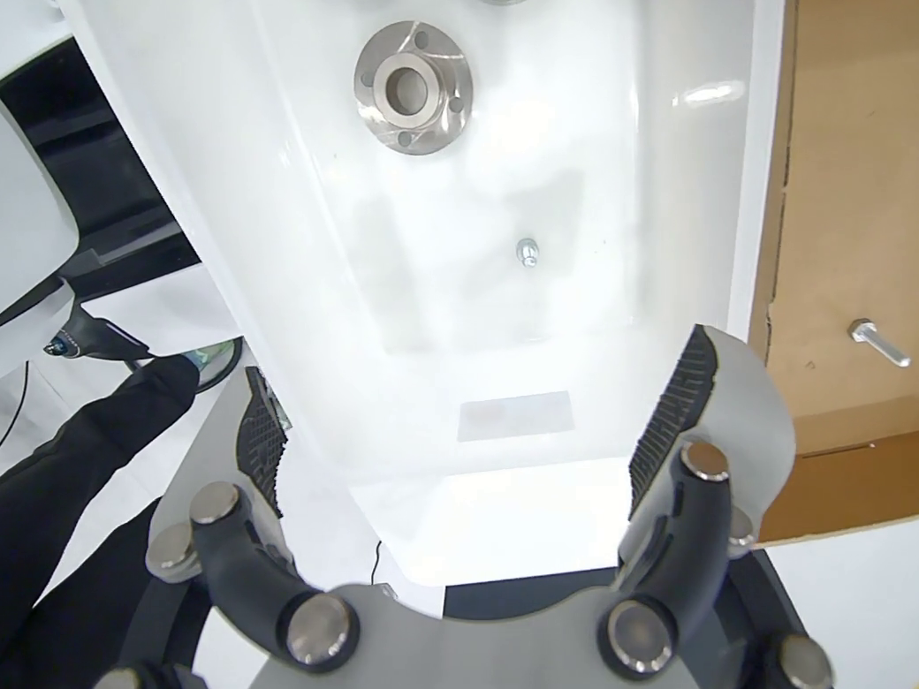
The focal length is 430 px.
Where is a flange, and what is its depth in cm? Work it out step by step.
Location: (433, 118)
Edges: (357, 105), (470, 71)
Apparent span = √((470 - 357)² + (105 - 71)²) = 118 px
True span ≈ 5.5 cm
Depth = focal length · true span / apparent span = 430 · 5.5 / 118 = 20.0 cm
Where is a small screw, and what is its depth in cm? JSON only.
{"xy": [529, 250], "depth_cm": 23.9}
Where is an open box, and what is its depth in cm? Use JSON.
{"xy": [867, 158], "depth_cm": 20.9}
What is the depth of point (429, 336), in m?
0.277
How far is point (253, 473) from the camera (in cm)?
9.0
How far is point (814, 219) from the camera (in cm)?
22.6
